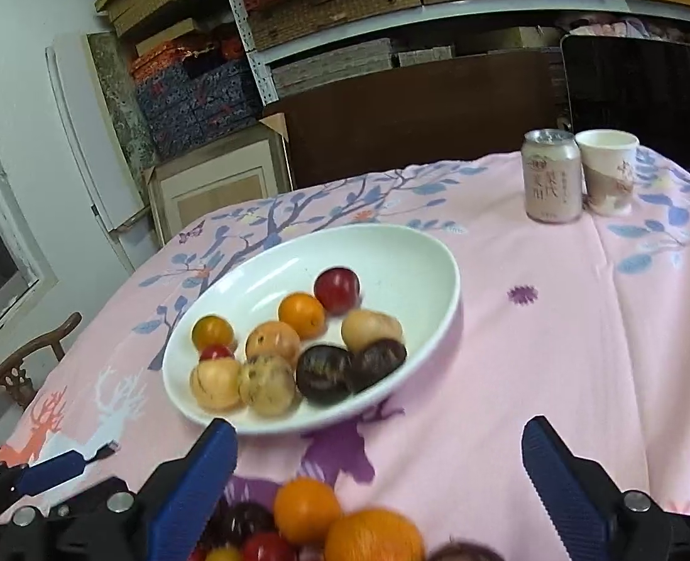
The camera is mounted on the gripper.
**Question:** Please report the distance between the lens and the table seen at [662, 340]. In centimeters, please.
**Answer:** Maybe 20.0 cm.

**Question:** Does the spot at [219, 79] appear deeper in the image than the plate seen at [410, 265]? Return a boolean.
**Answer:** True

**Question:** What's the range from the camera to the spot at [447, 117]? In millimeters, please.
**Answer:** 1026 mm from the camera.

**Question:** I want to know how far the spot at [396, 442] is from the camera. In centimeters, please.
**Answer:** 21.5 cm from the camera.

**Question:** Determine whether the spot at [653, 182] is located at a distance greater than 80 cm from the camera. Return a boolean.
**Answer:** False

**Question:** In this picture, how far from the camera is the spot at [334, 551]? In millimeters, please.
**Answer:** Maybe 137 mm.

